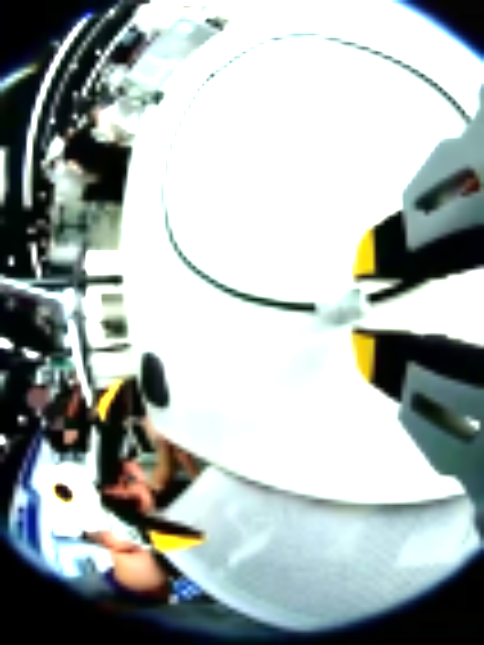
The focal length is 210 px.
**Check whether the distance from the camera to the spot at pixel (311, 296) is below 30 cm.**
Yes.

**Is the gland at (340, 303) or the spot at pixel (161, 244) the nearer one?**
That would be the gland at (340, 303).

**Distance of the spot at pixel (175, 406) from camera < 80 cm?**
Yes.

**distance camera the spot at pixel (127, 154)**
Depth: 174.8 cm.

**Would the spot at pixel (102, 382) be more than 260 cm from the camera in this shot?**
No.

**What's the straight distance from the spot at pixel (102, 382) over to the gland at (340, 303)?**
That's roughly 170.4 cm.

